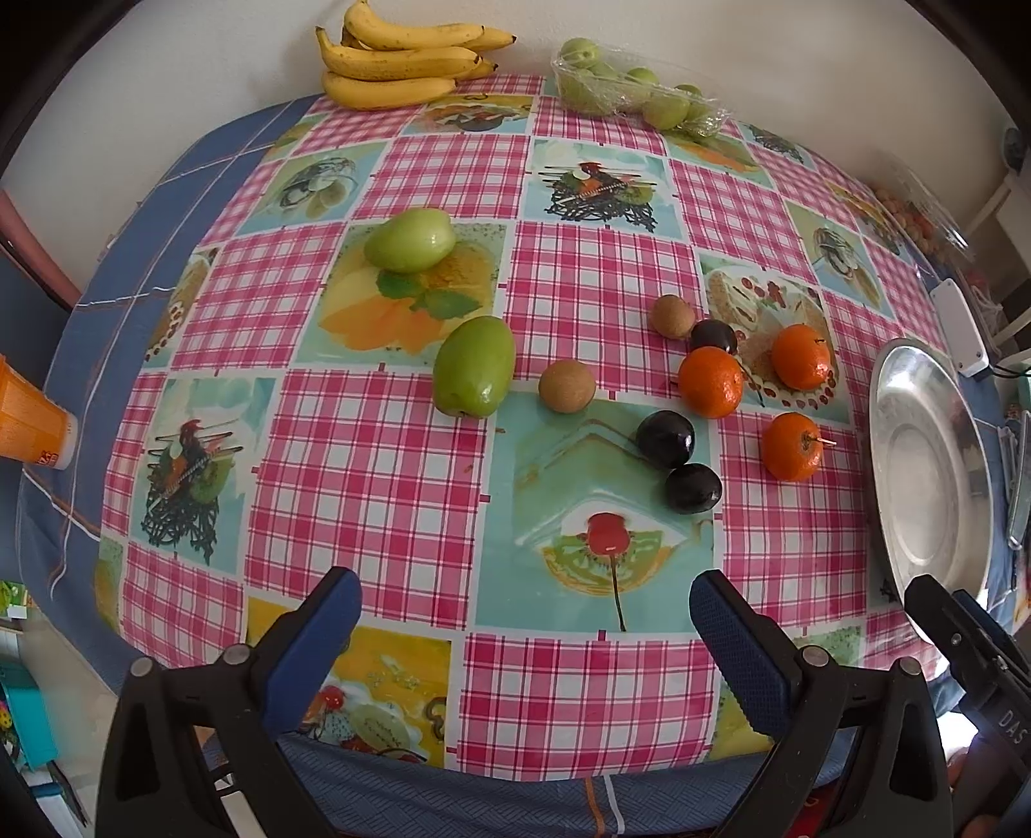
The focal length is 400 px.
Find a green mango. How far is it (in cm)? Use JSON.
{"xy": [474, 365], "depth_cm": 16.5}
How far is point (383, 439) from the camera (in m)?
0.186
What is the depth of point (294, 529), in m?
0.171
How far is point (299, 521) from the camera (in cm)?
17.2
